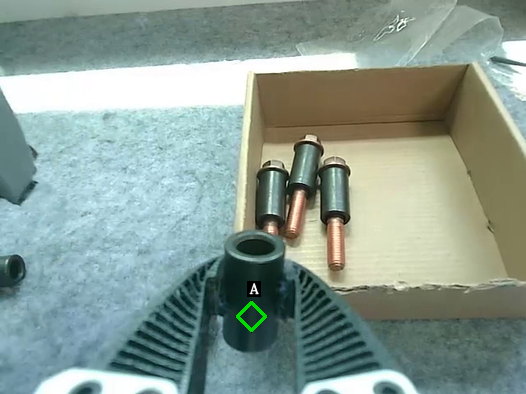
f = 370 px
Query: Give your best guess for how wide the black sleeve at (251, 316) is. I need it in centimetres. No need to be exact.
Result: 2 centimeters
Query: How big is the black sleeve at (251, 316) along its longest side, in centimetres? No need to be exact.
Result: 4 centimeters
